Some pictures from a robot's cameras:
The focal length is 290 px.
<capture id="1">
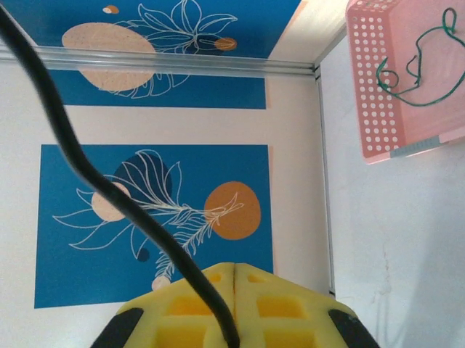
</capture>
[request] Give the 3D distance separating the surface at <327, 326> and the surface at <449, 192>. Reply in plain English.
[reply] The segment joining the surface at <327, 326> and the surface at <449, 192> has a length of 45.0cm.
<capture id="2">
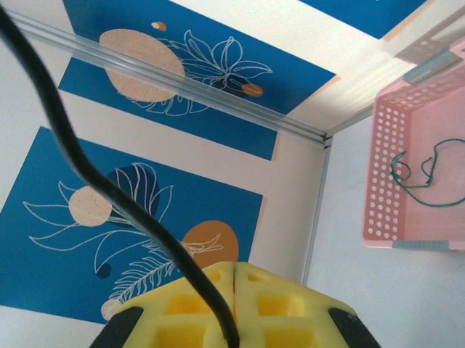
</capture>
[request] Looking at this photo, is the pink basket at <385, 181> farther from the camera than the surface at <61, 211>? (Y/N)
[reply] N
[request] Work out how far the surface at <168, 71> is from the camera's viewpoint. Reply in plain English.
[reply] The surface at <168, 71> is at a depth of 78.8cm.
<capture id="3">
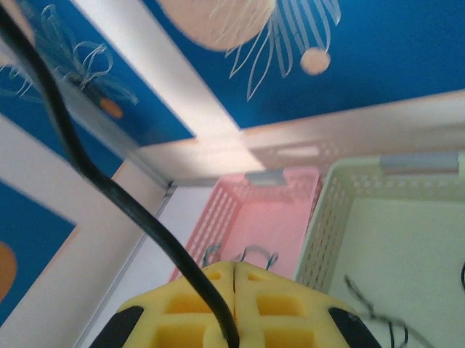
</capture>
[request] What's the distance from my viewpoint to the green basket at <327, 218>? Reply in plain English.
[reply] Looking through the camera, the green basket at <327, 218> is about 38.7cm away.
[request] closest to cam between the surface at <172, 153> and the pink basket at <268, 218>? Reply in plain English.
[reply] The surface at <172, 153> and the pink basket at <268, 218> differ in depth, and the closer of them is the pink basket at <268, 218>.
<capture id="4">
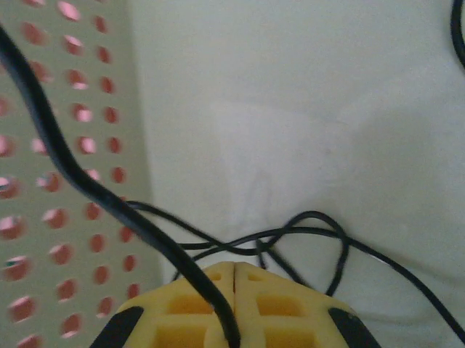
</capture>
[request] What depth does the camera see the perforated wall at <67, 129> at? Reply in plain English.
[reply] In this image, the depth of the perforated wall at <67, 129> is roughly 12.3cm.
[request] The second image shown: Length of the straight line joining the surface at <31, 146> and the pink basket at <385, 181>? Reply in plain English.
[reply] The pink basket at <385, 181> lies at a distance from the surface at <31, 146> of about 78.6cm.
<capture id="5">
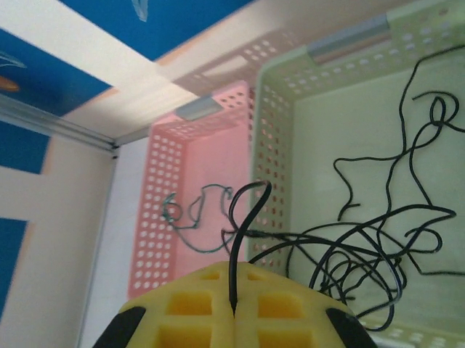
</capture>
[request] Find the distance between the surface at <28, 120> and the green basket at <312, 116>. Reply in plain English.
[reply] Measured point to point, the surface at <28, 120> and the green basket at <312, 116> are 63.3cm apart.
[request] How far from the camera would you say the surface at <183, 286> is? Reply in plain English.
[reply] The depth of the surface at <183, 286> is 7.4cm.
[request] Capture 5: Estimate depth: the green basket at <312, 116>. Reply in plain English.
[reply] Looking through the camera, the green basket at <312, 116> is about 37.7cm away.
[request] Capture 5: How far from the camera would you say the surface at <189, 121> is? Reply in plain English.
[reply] The picture puts the surface at <189, 121> at a depth of 46.1cm.
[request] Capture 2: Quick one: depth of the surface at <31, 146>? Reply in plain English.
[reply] The estimated depth of the surface at <31, 146> from the camera is 69.2cm.
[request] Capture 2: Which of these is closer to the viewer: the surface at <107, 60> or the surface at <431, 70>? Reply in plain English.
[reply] Of the surface at <431, 70> and the surface at <107, 60>, the one nearer the lens is the surface at <431, 70>.
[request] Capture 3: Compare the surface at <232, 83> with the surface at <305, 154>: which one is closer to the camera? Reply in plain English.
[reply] Checking the surface at <232, 83> against the surface at <305, 154>, the one with less depth is the surface at <232, 83>.
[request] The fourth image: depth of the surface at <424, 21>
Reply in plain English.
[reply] In camera coordinates, the surface at <424, 21> has a depth of 9.2cm.
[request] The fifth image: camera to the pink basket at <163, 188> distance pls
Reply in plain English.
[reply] The pink basket at <163, 188> appears at a camera distance of 47.6cm.
